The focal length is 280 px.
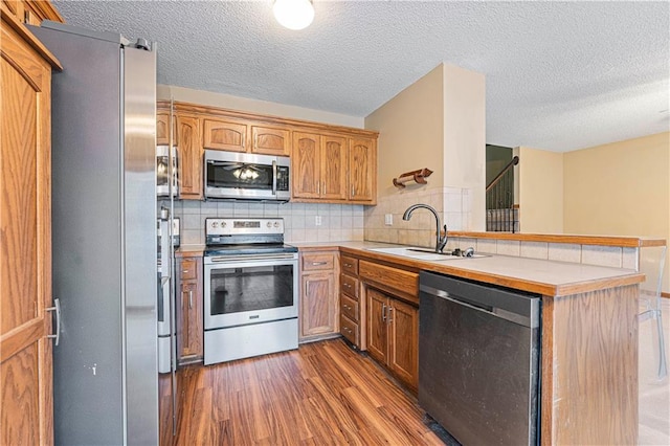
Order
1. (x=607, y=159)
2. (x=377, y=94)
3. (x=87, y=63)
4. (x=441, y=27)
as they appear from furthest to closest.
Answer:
(x=607, y=159) > (x=377, y=94) > (x=441, y=27) > (x=87, y=63)

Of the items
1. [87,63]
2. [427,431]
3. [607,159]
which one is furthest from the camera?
[607,159]

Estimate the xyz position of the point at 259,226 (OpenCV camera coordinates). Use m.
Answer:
(-0.75, 0.04, 2.82)

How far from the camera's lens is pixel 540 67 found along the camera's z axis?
2.38m

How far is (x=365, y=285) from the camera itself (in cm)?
232

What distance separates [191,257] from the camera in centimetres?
220

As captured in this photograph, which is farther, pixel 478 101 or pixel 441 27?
pixel 478 101

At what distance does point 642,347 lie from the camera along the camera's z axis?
238cm

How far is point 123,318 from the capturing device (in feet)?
2.99

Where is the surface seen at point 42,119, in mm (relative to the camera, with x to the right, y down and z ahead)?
(-836, -294, 810)

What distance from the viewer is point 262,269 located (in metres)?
2.38

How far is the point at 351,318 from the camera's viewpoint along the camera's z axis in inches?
98.1

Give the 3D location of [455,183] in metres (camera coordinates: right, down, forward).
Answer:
(1.00, -0.32, 2.34)

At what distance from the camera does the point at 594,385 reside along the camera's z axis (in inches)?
44.0

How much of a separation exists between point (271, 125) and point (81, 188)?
2.09m

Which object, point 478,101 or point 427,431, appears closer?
point 427,431

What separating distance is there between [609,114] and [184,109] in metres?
4.84

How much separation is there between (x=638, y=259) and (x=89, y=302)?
84.2 inches

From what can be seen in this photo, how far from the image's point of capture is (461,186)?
2.37 m

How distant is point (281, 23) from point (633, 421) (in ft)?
8.76

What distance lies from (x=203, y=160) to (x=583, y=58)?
10.7 feet

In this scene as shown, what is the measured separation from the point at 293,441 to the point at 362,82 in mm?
2699
